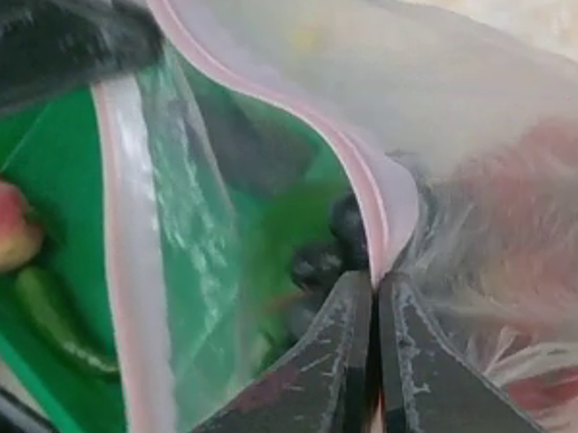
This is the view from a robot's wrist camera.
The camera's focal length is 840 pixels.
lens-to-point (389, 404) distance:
8.8 centimeters
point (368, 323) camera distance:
11.7 centimeters
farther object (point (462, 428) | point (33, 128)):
Point (33, 128)
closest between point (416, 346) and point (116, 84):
Point (416, 346)
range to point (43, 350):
61.6 centimeters
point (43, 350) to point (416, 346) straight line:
54.9 centimeters
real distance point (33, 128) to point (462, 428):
74.5 centimeters
